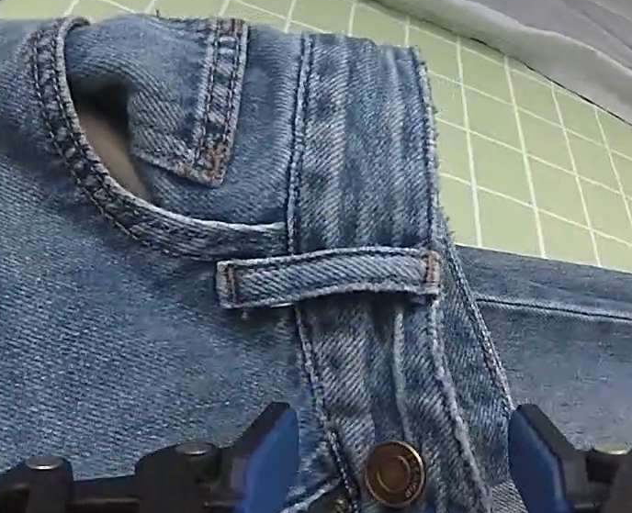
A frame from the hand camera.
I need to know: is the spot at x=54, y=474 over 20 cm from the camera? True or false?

False.

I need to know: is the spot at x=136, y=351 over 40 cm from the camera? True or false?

False.

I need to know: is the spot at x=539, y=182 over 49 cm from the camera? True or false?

False.

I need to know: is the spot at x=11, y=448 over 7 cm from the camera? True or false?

True.

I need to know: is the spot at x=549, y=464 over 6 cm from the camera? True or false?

True.

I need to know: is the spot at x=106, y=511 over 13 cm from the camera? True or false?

False.

